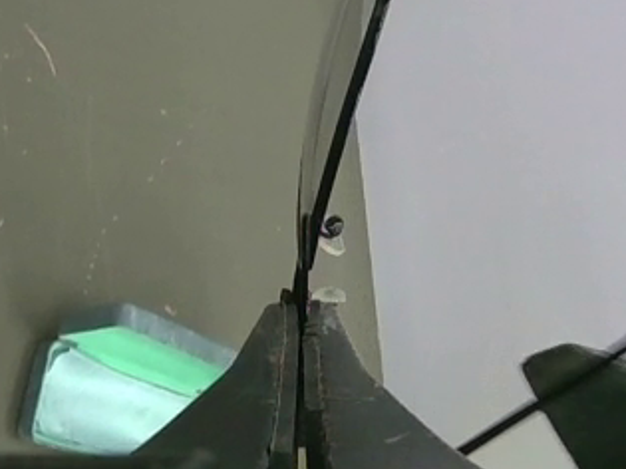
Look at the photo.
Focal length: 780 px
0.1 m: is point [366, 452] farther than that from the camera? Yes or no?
no

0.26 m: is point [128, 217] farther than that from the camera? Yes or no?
yes

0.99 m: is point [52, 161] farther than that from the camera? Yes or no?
no

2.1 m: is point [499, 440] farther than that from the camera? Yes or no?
no

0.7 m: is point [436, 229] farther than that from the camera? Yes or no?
yes

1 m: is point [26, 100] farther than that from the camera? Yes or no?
no

